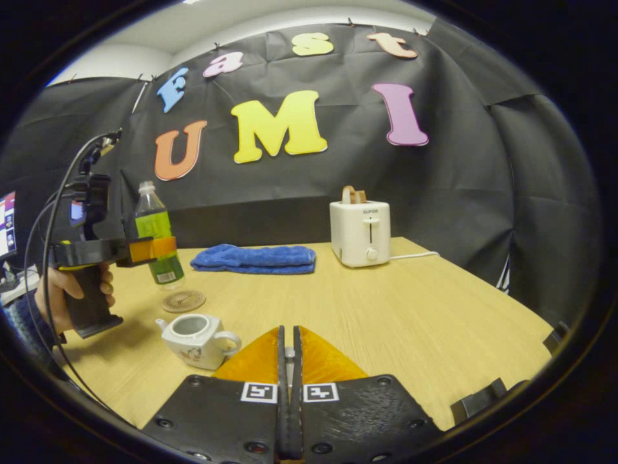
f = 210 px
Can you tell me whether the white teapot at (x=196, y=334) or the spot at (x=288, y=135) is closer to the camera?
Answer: the white teapot at (x=196, y=334)
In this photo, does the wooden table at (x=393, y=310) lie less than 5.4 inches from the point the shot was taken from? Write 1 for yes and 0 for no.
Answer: 0
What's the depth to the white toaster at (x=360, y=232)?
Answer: ~45.7 centimeters
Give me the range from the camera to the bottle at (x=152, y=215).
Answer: ~27.4 centimeters
